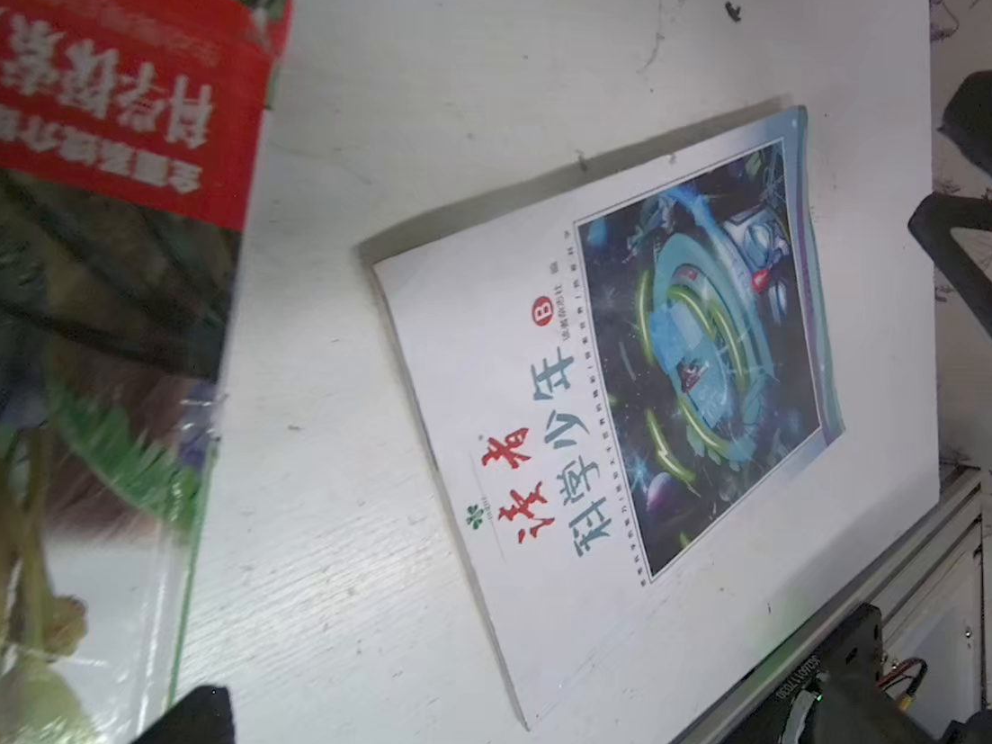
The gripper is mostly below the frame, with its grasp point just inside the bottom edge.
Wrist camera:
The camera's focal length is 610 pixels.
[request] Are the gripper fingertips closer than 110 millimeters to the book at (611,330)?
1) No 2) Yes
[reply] 1
